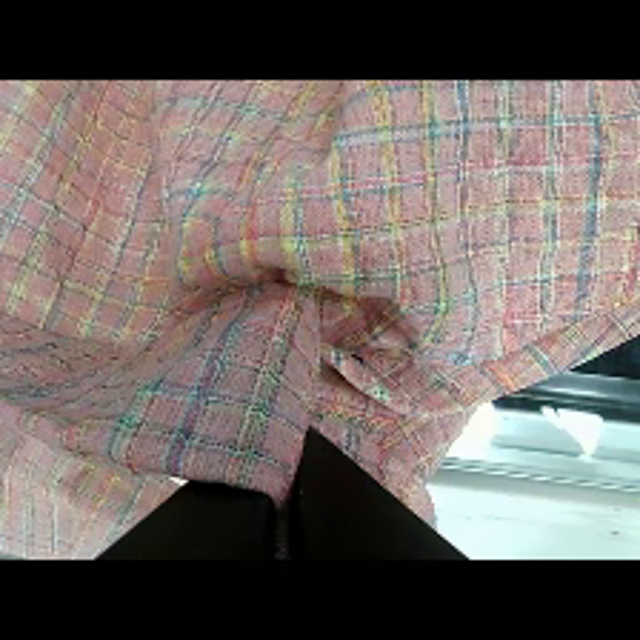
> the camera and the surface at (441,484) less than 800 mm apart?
Yes
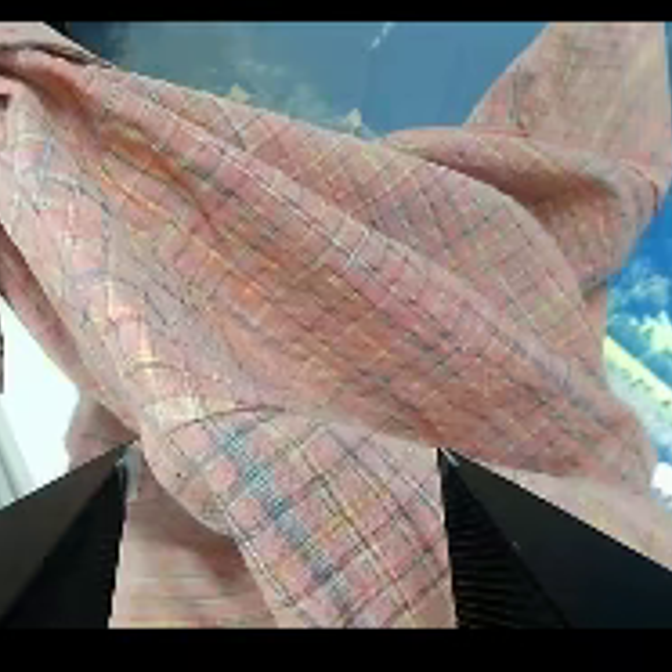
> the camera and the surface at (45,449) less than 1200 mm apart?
Yes
